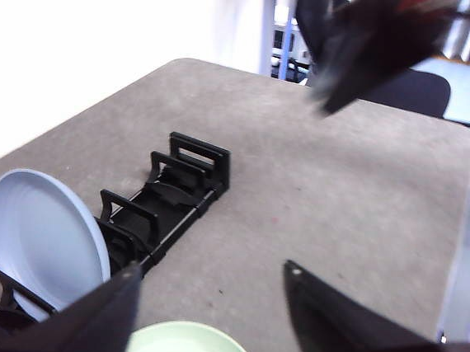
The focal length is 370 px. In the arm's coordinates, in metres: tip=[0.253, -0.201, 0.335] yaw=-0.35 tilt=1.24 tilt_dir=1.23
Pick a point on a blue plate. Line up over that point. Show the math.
Blue plate: at (45, 239)
Where the gripper would land: below the picture
Offset right in the picture ≈ -0.208 m
Offset up in the picture ≈ 0.241 m
Picture right, in the arm's axes = (cos(yaw), sin(yaw)) = (cos(-0.35), sin(-0.35)) = (0.939, -0.343)
Picture up, in the arm's axes = (-sin(yaw), cos(yaw)) = (0.343, 0.939)
Move = offset right * picture right + offset up * picture up = -0.208 * (0.939, -0.343) + 0.241 * (0.343, 0.939) = (-0.113, 0.298) m
Target = tip + move = (0.253, -0.201) + (-0.113, 0.298) = (0.140, 0.097) m
Length of the move = sqrt((-0.113)^2 + 0.298^2) = 0.319 m
Lined up before moving (within 0.02 m)? 0.319 >= 0.02, so no
